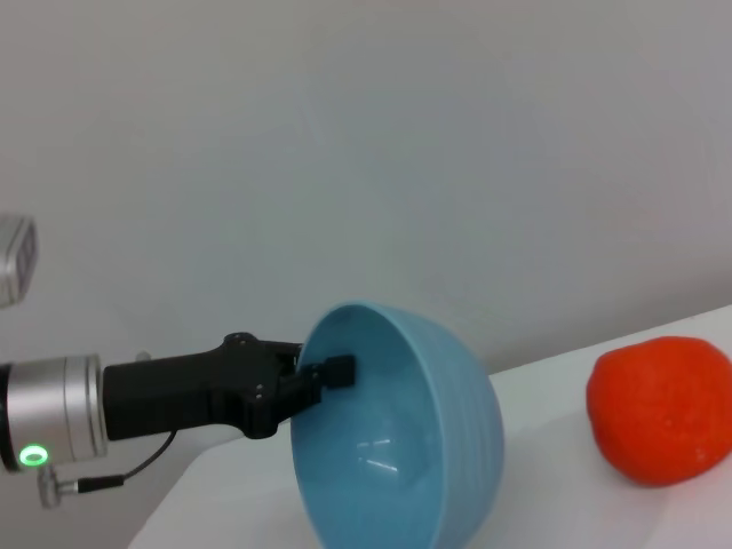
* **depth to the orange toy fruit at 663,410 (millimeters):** 354
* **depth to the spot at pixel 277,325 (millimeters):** 699
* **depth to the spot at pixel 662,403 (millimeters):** 354
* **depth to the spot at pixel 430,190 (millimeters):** 532
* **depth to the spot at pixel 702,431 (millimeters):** 349
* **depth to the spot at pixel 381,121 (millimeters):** 516
